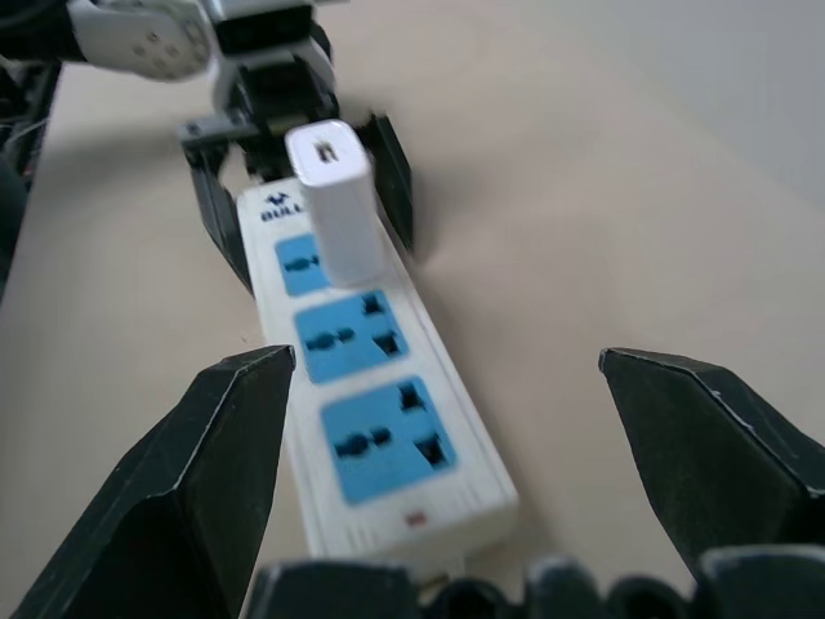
open gripper how much for the charger?
0.9 in
Longest visible extent of the charger?
(1) 3.5 in
(2) 2.4 in
2
Range to the strip?
(1) 13.0 in
(2) 6.2 in
2
Depth of the charger from the viewer?
(1) 14.8 in
(2) 6.6 in
(3) 9.9 in
2
